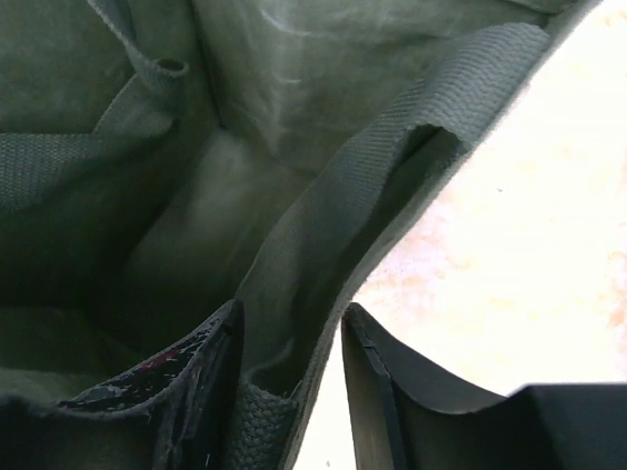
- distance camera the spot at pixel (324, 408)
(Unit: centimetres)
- 37.8cm
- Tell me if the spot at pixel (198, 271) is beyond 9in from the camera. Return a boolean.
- true
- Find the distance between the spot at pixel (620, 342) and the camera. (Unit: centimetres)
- 40.1cm
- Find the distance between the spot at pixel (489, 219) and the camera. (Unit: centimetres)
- 40.2cm
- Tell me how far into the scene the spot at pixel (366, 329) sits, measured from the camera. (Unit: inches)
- 4.3in
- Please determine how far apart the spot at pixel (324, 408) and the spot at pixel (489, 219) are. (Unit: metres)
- 0.226m
